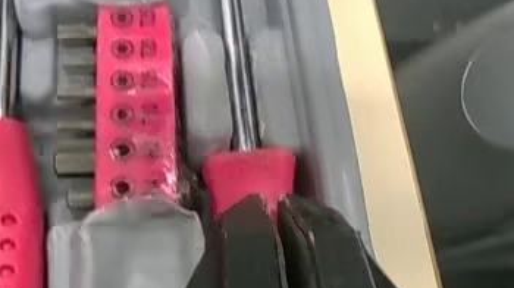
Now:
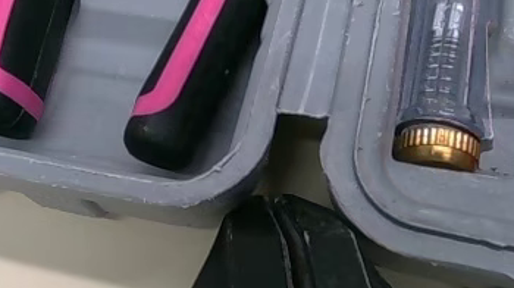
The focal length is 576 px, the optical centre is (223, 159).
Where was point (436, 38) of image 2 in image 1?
out of view
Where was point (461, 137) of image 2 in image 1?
out of view
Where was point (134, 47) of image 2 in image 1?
out of view
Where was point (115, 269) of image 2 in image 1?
out of view
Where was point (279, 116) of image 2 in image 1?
out of view
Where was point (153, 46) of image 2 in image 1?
out of view
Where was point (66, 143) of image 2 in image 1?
out of view
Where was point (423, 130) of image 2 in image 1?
out of view
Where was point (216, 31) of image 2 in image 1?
out of view
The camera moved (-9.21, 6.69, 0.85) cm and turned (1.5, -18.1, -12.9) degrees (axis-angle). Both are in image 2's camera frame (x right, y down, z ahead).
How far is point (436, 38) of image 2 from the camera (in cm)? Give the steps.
Same point in image 1: out of view, so can't triangulate
Depth: about 9.6 cm
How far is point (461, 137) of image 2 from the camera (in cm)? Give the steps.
Same point in image 1: out of view, so can't triangulate
Depth: about 8.7 cm
